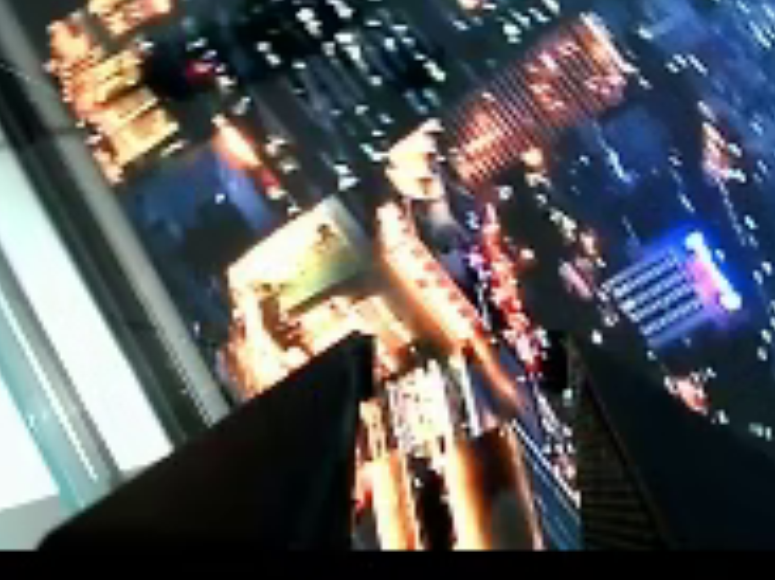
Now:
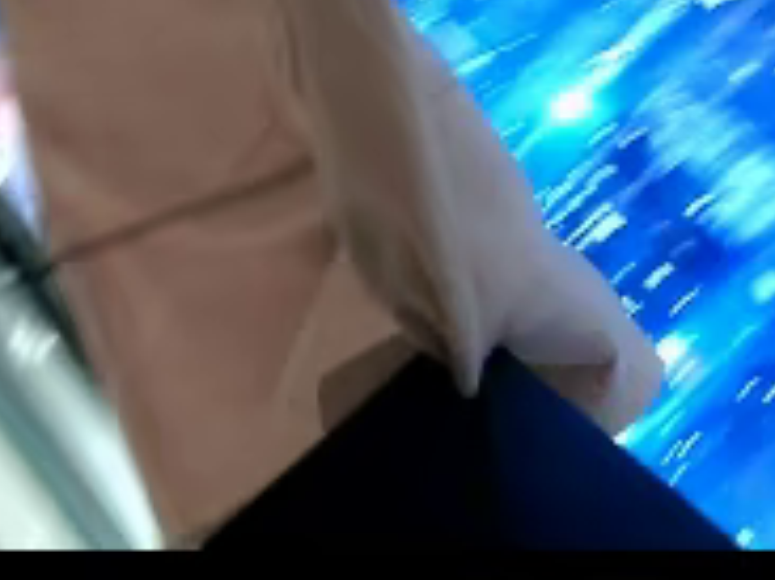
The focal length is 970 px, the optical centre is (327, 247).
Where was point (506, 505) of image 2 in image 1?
on the gripper
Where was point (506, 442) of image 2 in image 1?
on the gripper
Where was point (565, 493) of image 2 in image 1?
on the gripper
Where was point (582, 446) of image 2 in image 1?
on the gripper
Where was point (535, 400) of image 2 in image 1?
on the gripper
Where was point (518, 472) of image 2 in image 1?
on the gripper
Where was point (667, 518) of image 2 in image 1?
on the gripper
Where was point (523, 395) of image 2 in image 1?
on the gripper
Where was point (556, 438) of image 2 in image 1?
on the gripper
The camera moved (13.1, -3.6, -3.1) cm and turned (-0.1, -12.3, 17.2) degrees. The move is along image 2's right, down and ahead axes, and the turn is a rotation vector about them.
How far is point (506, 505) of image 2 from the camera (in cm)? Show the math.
In image 1: it moves with the camera, so can't triangulate
Depth by eye ≈ 10.8 cm
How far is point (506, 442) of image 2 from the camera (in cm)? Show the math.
In image 1: it moves with the camera, so can't triangulate
Depth by eye ≈ 12.2 cm
